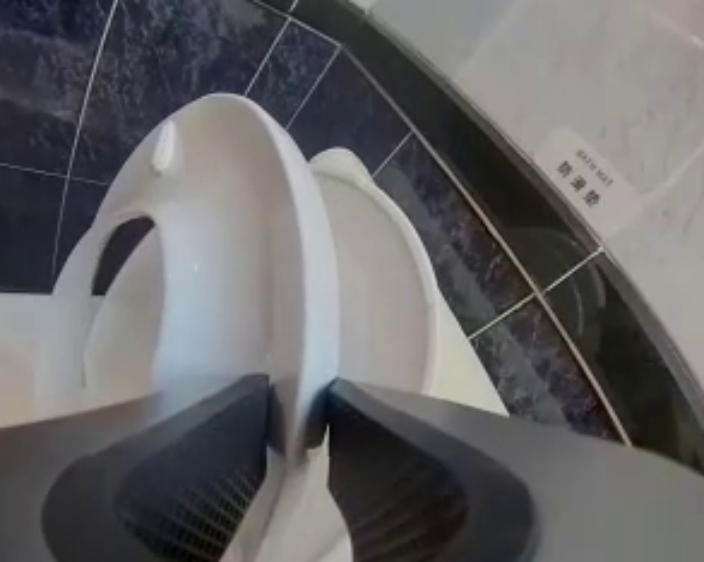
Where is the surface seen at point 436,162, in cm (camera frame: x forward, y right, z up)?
(39.4, 9.8, 13.1)

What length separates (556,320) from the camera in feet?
1.010

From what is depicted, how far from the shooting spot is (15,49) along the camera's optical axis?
0.288m

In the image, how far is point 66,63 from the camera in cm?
34.1

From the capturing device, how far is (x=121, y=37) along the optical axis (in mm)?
348

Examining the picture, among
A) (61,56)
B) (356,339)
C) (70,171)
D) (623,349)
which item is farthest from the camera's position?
(70,171)

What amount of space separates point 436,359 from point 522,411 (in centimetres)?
20.8

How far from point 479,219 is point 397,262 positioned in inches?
7.73

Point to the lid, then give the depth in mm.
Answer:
[378, 255], 210 mm

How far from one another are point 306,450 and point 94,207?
69.3 centimetres

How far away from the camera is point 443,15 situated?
0.372 metres

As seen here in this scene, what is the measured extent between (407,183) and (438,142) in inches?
2.41

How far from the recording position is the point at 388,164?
1.453 feet

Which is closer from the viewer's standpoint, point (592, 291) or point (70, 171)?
point (592, 291)

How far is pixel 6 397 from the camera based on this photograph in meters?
0.346

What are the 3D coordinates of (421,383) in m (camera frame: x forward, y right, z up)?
(0.179, 0.034, -0.049)

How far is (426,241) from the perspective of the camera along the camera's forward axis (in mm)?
406

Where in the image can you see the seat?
(234, 255)

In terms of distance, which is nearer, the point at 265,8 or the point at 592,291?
the point at 592,291
